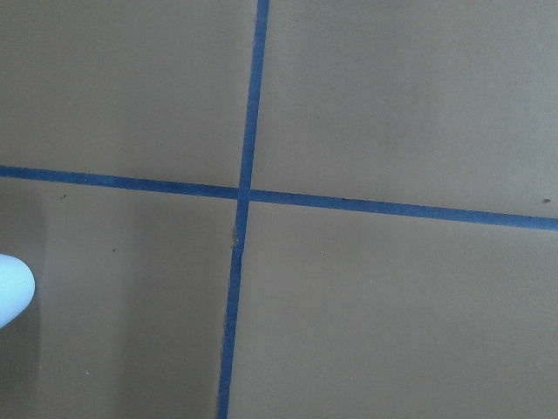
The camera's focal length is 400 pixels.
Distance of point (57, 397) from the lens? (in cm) 35.7
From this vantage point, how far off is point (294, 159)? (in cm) 35.1
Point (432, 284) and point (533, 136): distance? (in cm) 15.3
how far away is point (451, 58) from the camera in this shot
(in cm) 34.7
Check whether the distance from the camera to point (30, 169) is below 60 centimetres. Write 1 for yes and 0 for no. 1
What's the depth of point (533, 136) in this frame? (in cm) 34.6
